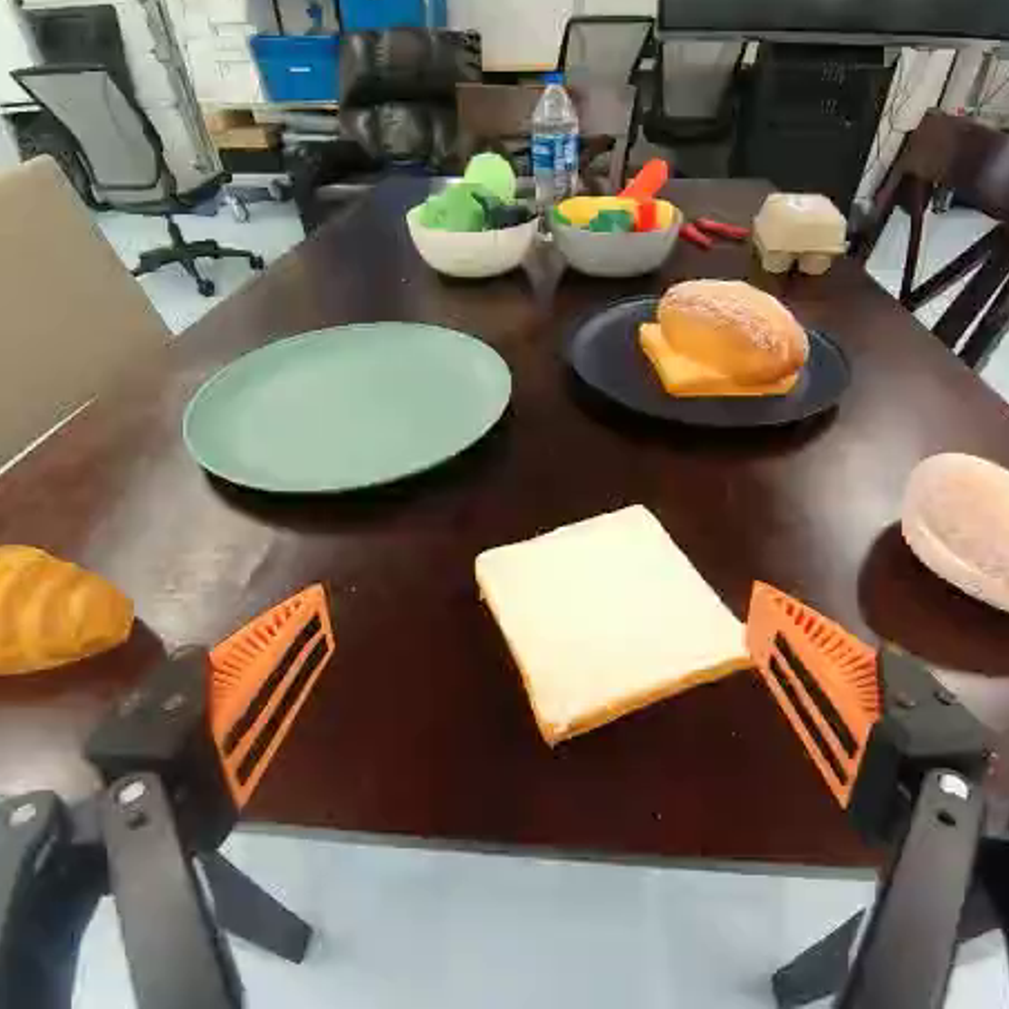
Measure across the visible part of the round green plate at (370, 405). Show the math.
Physical size ~ 25.3 cm
Edge pixels: (184, 436), (510, 382)
Size in the image = sqrt((510 - 184)**2 + (436 - 382)**2) = 330 px
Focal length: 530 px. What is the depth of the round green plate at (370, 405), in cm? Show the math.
Depth = focal length * physical size / size in the image = 530 * 25.3 / 330 = 40.6 cm
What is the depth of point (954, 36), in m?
2.31
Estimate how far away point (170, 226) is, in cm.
272.4
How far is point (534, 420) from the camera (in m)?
0.44
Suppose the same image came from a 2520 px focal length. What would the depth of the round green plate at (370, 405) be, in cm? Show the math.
Depth = focal length * physical size / size in the image = 2520 * 25.3 / 330 = 193.2 cm
